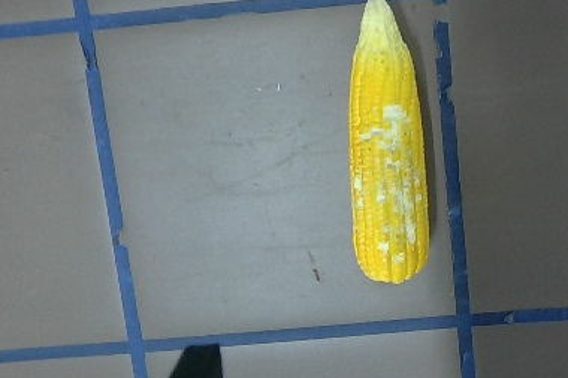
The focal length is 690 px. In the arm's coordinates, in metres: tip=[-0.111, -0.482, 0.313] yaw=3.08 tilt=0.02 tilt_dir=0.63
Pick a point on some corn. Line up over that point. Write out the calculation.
Corn: at (389, 174)
Going straight down, the gripper lands at: (405, 149)
Error right in the image: about -0.010 m
Error up in the image: about -0.015 m
Image right, in the arm's axes = (cos(yaw), sin(yaw)) = (cos(3.08), sin(3.08)) = (-0.998, 0.062)
Image up, in the arm's axes = (-sin(yaw), cos(yaw)) = (-0.062, -0.998)
Move = error right * image right + error up * image up = -0.010 * (-0.998, 0.062) + (-0.015) * (-0.062, -0.998) = (0.011, 0.014) m
Goal = tip + move = (-0.111, -0.482) + (0.011, 0.014) = (-0.100, -0.468) m
Distance to move = sqrt(0.011^2 + 0.014^2) = 0.018 m
Lined up before moving (within 0.02 m)? 0.018 < 0.02, so yes
